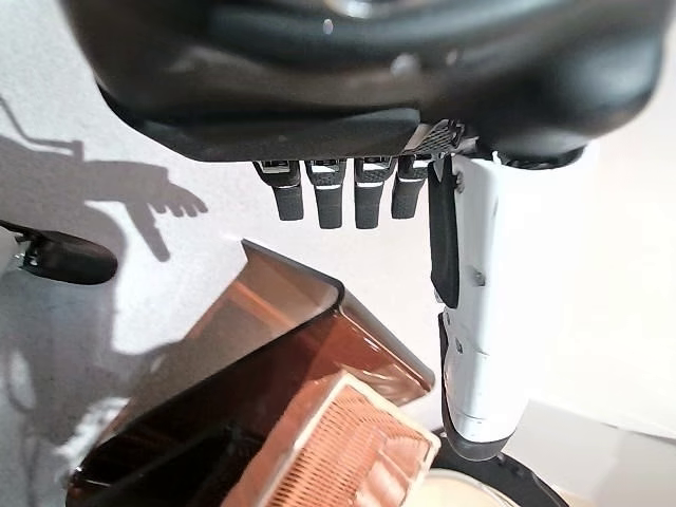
line length pixel (525, 489) to the brown box seen at (264, 391) = 0.413 metres
the brown box seen at (264, 391) range from camera = 0.412 metres
Distance (pixel (626, 286), pixel (635, 289)) = 0.027 metres
measured depth of pixel (17, 381) = 0.450 metres
pixel (525, 489) depth value = 0.502 metres
sensor-to-pixel (551, 385) distance = 1.478 metres
estimated 3D distance, pixel (551, 385) to pixel (17, 381) = 1.720 metres
